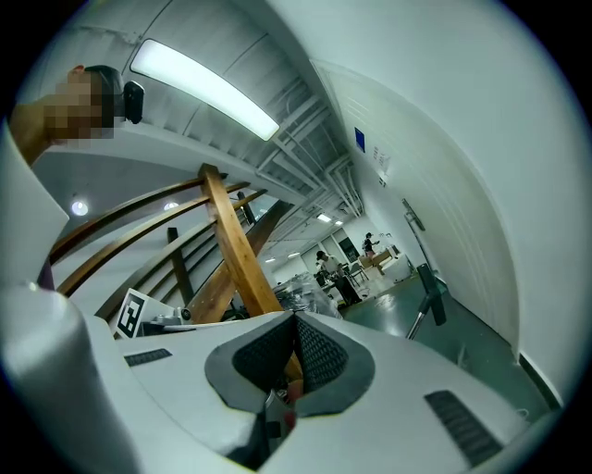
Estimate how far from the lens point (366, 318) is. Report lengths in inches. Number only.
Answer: 68.5
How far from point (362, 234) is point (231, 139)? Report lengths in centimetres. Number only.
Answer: 474.3
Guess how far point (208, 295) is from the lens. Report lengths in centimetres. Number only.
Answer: 72.7
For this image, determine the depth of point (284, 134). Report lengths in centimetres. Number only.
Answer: 132.0
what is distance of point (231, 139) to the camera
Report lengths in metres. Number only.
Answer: 1.266
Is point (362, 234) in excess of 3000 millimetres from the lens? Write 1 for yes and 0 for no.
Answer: 1
